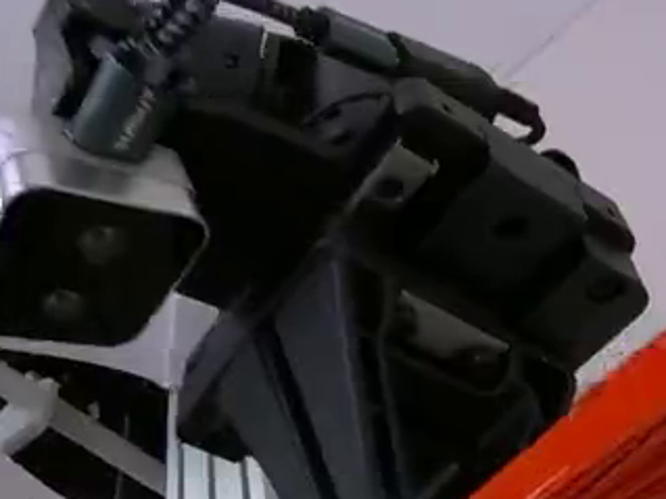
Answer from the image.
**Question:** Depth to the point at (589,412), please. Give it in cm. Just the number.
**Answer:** 10.6

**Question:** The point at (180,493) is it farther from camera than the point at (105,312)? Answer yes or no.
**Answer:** Yes

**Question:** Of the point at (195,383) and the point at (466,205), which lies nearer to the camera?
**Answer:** point at (466,205)

